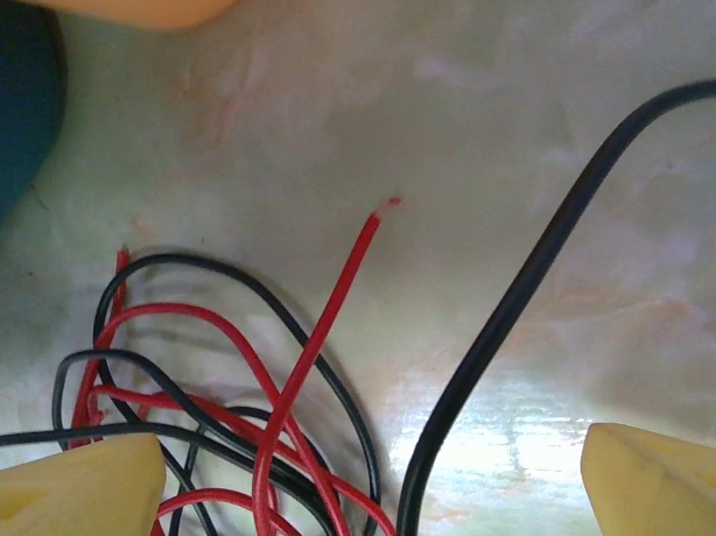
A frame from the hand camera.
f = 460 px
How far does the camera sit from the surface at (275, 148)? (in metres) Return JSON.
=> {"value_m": 0.126}
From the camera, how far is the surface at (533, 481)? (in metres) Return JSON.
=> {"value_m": 0.114}
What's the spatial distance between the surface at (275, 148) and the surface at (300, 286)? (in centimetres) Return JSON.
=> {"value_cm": 3.9}
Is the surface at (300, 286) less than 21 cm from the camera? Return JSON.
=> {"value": true}
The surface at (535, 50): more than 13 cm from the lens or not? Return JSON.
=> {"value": false}
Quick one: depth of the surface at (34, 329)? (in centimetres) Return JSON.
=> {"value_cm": 18.7}
